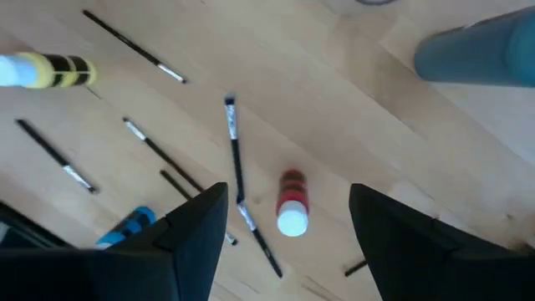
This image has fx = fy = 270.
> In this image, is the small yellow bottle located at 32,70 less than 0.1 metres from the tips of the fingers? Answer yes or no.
no
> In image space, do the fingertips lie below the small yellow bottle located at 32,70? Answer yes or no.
yes
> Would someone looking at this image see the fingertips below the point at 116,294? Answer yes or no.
no
